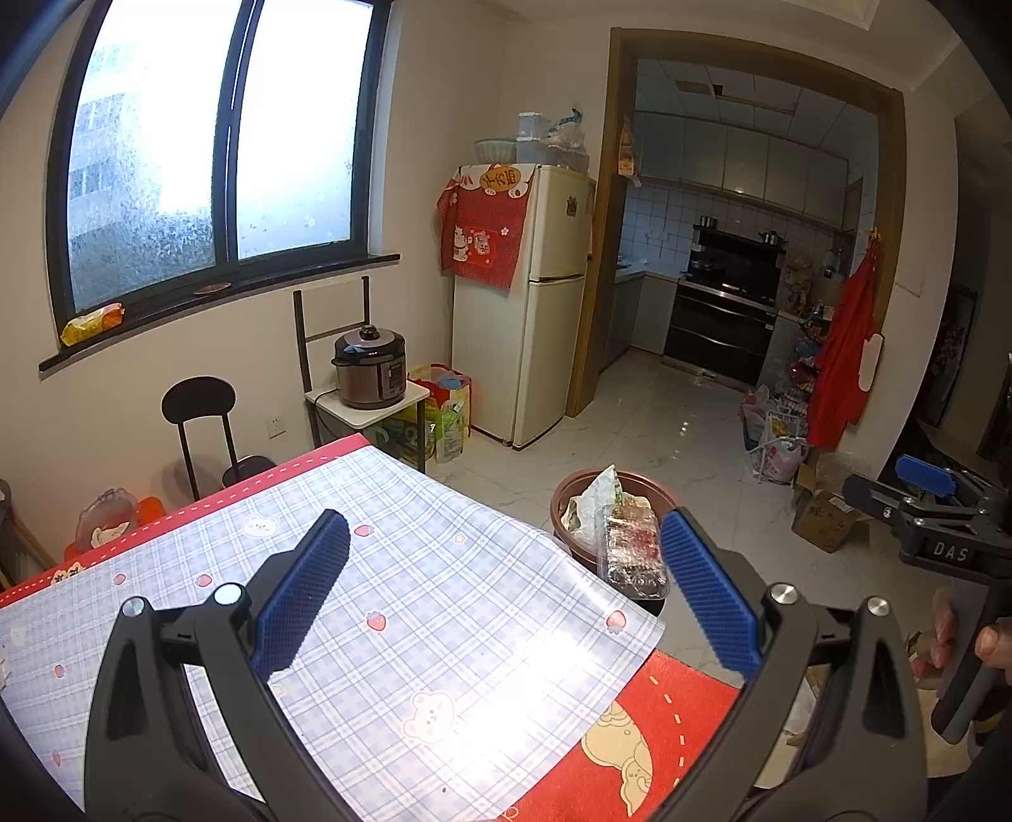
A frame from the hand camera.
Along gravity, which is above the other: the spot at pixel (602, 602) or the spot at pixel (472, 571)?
It's the spot at pixel (602, 602).

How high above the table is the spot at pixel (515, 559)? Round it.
Its height is 2 centimetres.

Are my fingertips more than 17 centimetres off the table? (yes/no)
yes

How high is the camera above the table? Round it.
It's 44 centimetres up.

